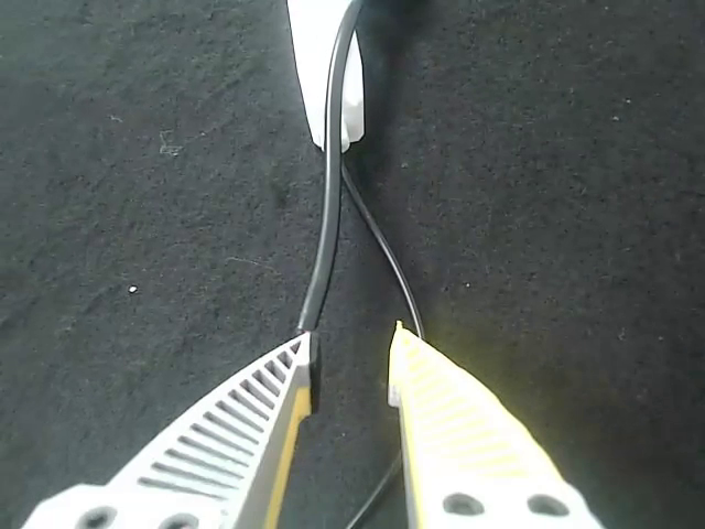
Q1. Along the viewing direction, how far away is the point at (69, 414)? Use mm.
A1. Its depth is about 157 millimetres.

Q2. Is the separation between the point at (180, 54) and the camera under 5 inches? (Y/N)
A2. N

